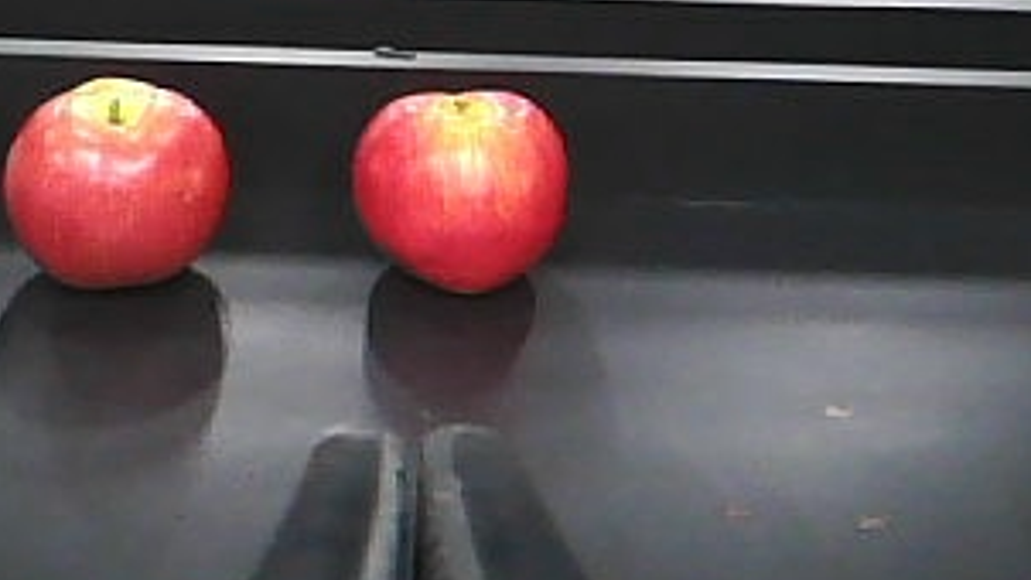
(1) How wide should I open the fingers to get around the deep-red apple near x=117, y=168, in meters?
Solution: 0.098 m
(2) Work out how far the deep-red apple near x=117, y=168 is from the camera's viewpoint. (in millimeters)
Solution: 723 mm
